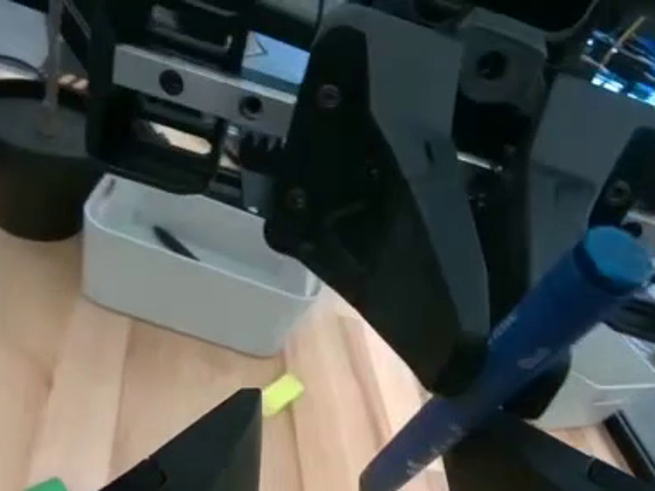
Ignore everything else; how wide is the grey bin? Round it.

18 cm

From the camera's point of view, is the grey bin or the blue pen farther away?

the grey bin

